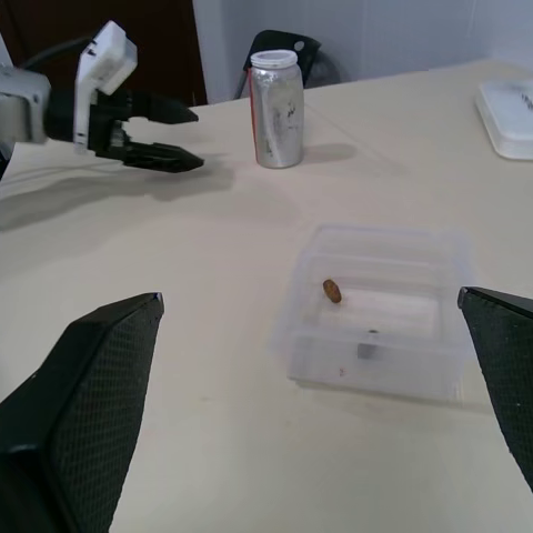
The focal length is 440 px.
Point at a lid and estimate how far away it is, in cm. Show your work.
Location: (272, 58)
Opposite edges: (251, 59), (297, 59)
Span in the image = 297 - 251 = 46 px
Physical span: about 4.4 cm
Depth = focal length * physical span / span in the image = 440 * 4.4 / 46 = 42.1 cm
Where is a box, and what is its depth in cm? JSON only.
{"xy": [393, 338], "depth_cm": 27.0}
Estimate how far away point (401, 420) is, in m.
0.226
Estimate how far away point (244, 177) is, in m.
0.467
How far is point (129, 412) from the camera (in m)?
0.079
